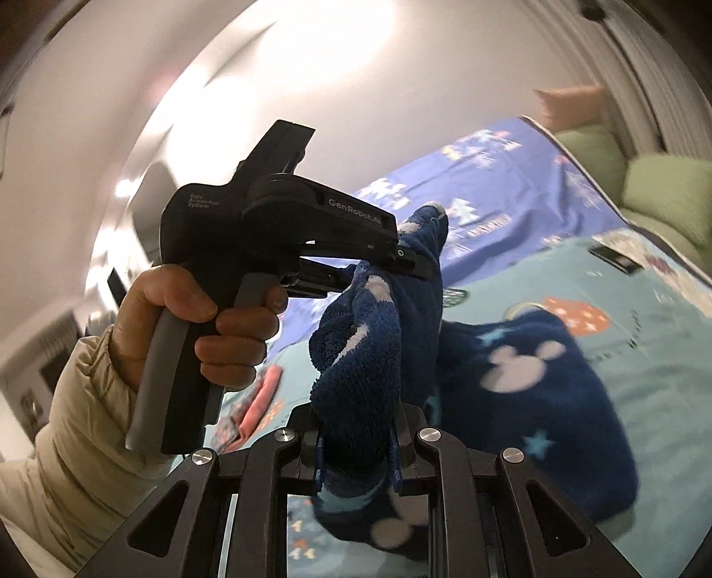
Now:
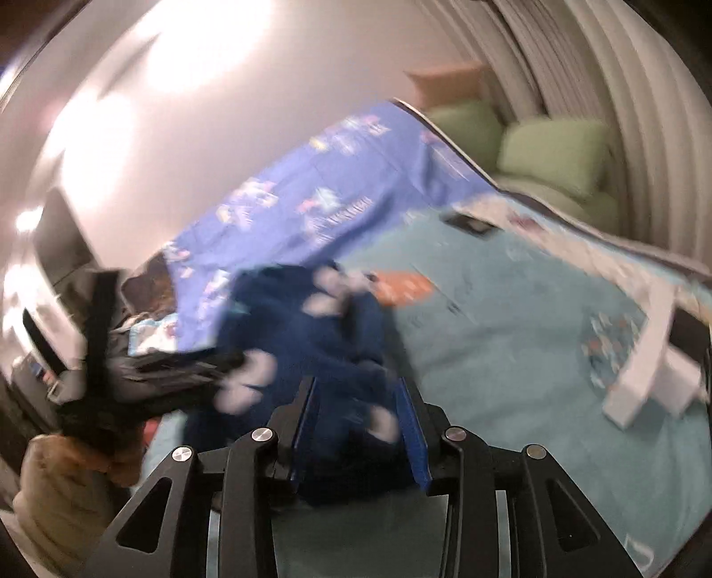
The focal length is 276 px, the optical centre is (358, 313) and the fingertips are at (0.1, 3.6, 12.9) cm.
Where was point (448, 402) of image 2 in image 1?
[641, 436]
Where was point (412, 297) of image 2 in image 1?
[593, 327]
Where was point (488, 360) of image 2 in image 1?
[666, 398]
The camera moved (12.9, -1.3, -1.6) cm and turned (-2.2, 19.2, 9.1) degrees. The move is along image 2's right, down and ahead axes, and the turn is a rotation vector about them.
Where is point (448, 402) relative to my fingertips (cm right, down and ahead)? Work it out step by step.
Same point in image 1: (641, 436)
Lens distortion: too large to triangulate
Estimated depth ≈ 21.1 cm
Right of the camera ≈ 7.5 cm
Down from the camera ≈ 7.4 cm
Offset = (right, down, depth) - fingertips = (7.5, 7.4, 21.1) - (0.1, 3.6, 12.9) = (7.4, 3.8, 8.2) cm
Is that point where the fingertips would close? no
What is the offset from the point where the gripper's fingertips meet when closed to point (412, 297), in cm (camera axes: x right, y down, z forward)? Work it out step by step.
Same point in image 1: (593, 327)
Lens distortion: too large to triangulate
Estimated depth ≈ 36.1 cm
Right of the camera = (x - centre x) · depth / focal length = (412 - 358) · 36.1 / 276 = 7.1 cm
Down from the camera = (y - centre y) · depth / focal length = (297 - 313) · 36.1 / 276 = -2.1 cm
Offset = (right, down, depth) - fingertips = (7.1, -2.1, 36.1) - (0.1, 3.6, 12.9) = (7.0, -5.7, 23.2) cm
Is that point where the fingertips would close? no
